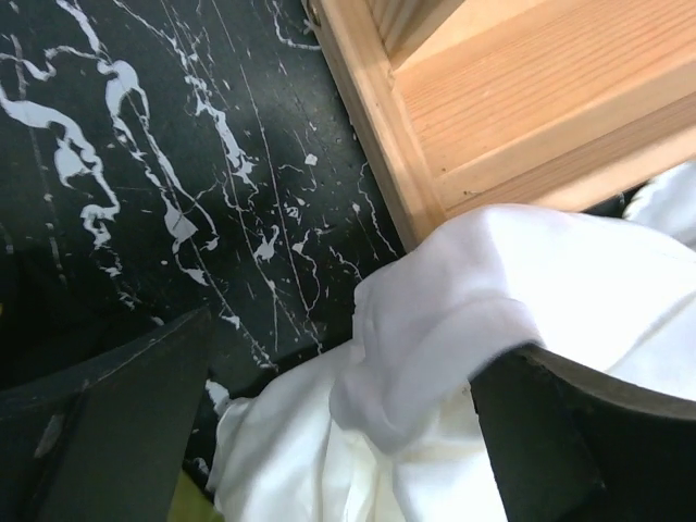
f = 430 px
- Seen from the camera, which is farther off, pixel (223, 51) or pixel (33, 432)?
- pixel (223, 51)
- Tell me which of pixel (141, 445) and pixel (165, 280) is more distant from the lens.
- pixel (165, 280)
